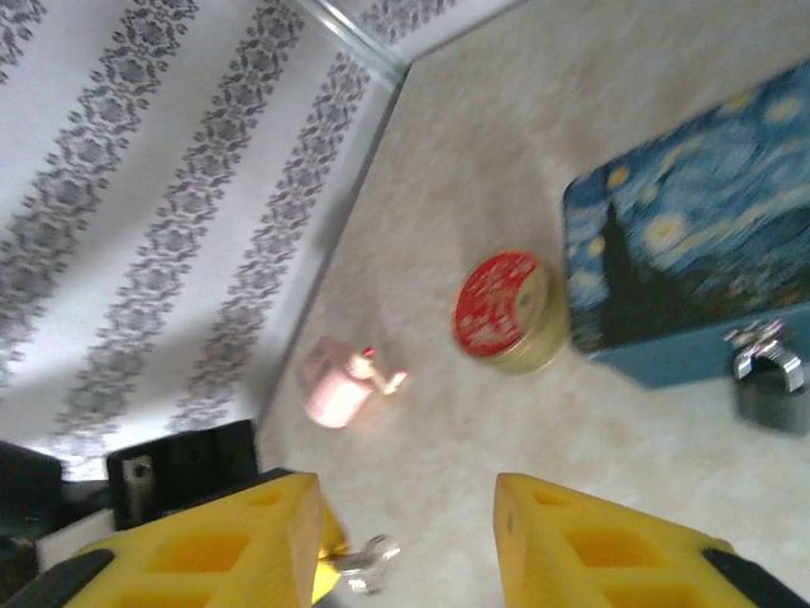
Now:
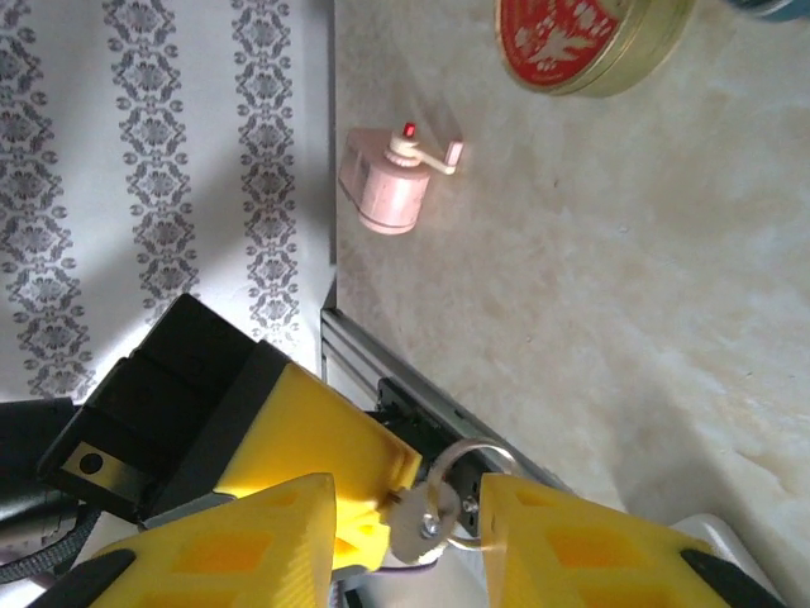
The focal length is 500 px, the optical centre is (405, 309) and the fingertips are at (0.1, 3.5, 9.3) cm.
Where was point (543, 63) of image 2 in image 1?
[475, 342]
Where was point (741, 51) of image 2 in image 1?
[584, 375]
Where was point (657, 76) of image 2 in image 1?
[540, 373]
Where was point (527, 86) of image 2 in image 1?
[460, 352]
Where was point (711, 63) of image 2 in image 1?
[570, 376]
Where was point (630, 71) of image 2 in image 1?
[526, 364]
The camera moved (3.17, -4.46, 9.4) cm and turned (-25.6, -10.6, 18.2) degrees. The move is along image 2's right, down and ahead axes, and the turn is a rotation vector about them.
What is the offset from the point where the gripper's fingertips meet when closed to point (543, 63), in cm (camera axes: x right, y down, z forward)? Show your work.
Same point in image 1: (475, 342)
Lens distortion: small, but the shift is too small to rely on once the turn is undone
Estimated depth ≈ 25.4 cm
Right of the camera = (x - centre x) * depth / focal length = (543 - 405) * 25.4 / 500 = 7.0 cm
Down from the camera = (y - centre y) * depth / focal length = (63 - 309) * 25.4 / 500 = -12.5 cm
From the fingertips = (right, down, depth) - fingertips = (7.0, -12.5, 25.4) - (0.1, 3.5, 9.3) = (6.9, -16.0, 16.1) cm
Between the fingers? no
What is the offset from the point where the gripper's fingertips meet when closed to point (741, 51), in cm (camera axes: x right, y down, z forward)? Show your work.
Same point in image 1: (584, 375)
Lens distortion: small
Corrected for the turn = (584, 375) rotated by (25.6, 10.6, -18.2) degrees = (690, 56)
Disparity in x = 690 - 741 = -51 px
Pixels from centre = 690 - 405 = 285 px
Depth = (focal length * move right - pixels from centre * move ahead) / disparity = (500 * 3.17 - 285 * 9.4) / (-51) = (1585 - 2679) / (-51) = -1094 / (-51) = 21.5 cm
Right of the camera ≈ 14.6 cm
Down from the camera ≈ -11.2 cm
From the fingertips = (right, down, depth) - fingertips = (14.6, -11.2, 21.5) - (0.1, 3.5, 9.3) = (14.5, -14.7, 12.2) cm
Between the fingers? no
